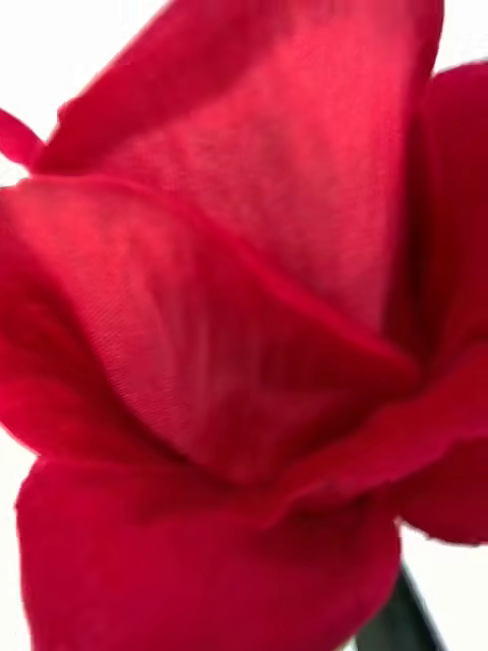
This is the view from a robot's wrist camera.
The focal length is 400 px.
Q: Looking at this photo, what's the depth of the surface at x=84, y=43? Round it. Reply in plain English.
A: From the lens, the surface at x=84, y=43 is about 9 cm away.
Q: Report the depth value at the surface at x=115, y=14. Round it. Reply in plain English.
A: Along the camera's viewing axis, the surface at x=115, y=14 is 9 cm out.
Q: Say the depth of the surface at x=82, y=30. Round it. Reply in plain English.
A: Seen from the camera, the surface at x=82, y=30 lies at a depth of 9 cm.
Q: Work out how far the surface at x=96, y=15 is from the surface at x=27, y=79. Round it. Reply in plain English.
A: The surface at x=96, y=15 and the surface at x=27, y=79 are 2 cm apart.
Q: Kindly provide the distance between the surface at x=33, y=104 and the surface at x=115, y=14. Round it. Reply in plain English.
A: The estimated distance from the surface at x=115, y=14 to the surface at x=33, y=104 is 3 cm.
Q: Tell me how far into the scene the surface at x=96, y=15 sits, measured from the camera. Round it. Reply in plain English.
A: From where the picture was taken, the surface at x=96, y=15 is about 9 cm away.
